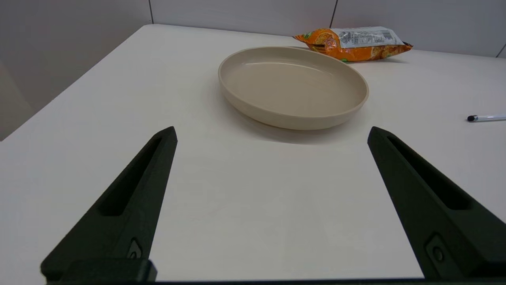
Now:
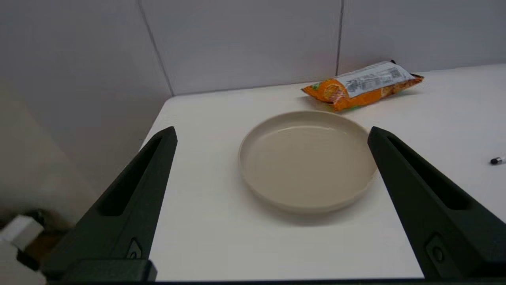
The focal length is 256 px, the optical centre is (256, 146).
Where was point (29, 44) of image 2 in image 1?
out of view
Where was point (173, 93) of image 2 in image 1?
[153, 21]
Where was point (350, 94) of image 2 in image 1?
[342, 44]
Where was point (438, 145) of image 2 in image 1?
[420, 100]
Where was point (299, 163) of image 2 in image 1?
[283, 91]
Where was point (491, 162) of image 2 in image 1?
[468, 119]
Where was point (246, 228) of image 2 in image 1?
[217, 134]
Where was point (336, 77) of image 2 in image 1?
[329, 28]
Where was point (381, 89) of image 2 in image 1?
[371, 48]
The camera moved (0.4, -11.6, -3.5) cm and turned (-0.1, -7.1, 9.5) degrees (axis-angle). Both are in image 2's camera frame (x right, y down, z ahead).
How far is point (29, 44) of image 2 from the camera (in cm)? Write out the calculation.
Match in image 1: out of view, so can't triangulate
Depth by eye ~ 54.0 cm
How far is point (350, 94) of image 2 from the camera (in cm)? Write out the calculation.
Match in image 1: (342, 44)
Lens distortion: small
With the camera's turn undone = (342, 44) rotated by (0.1, 7.1, -9.5) degrees = (360, 23)
Shift in y = 23 - 94 = -71 px
Pixels from centre = 23 - 146 = -123 px
Depth = (focal length * move down - pixels from centre * move ahead) / shift = (256 * (-11.6) - (-123) * (-3.5)) / (-71) = (-2969.6 - 430.5) / (-71) = -3400.1 / (-71) = 47.9 cm
